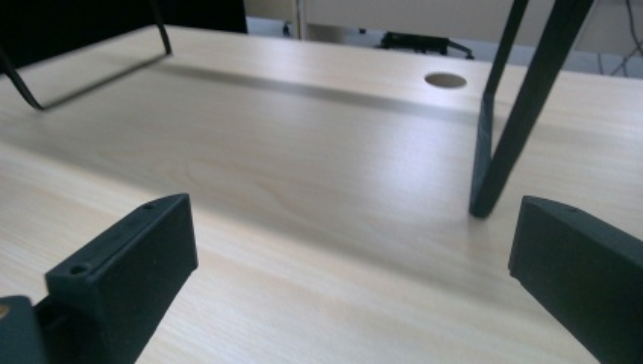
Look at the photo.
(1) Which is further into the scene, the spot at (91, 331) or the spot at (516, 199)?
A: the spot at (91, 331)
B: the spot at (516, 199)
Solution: B
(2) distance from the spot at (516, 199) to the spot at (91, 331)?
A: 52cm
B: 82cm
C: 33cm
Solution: C
